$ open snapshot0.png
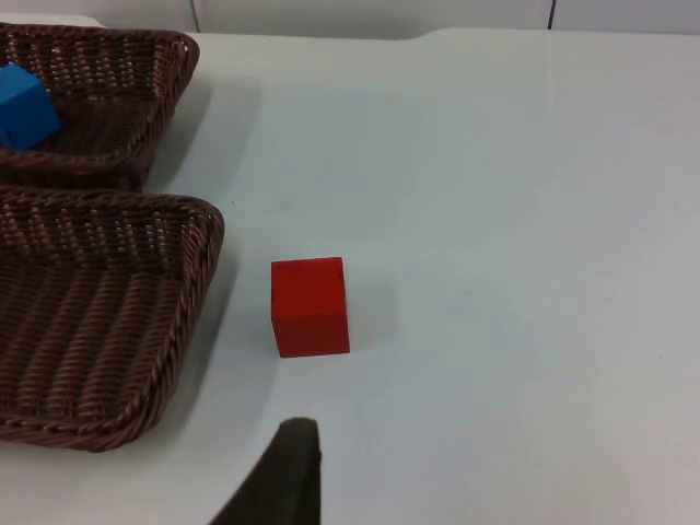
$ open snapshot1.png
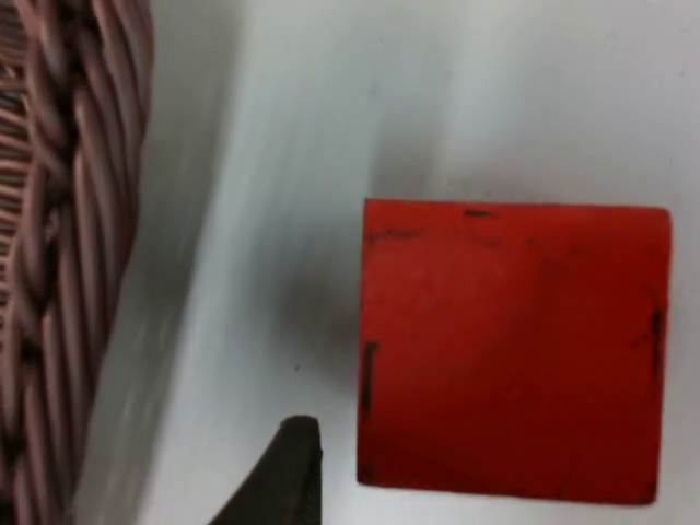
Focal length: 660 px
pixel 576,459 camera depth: 11.0 centimetres
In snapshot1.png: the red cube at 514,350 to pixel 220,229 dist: 8.4 centimetres
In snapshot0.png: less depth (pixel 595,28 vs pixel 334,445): pixel 334,445
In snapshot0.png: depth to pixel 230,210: 56.8 centimetres
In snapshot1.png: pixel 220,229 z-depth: 16.6 centimetres
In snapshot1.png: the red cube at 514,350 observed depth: 11.2 centimetres
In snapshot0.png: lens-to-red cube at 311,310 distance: 43.2 centimetres
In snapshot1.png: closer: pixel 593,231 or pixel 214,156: pixel 593,231
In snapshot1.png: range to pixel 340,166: 16.3 centimetres
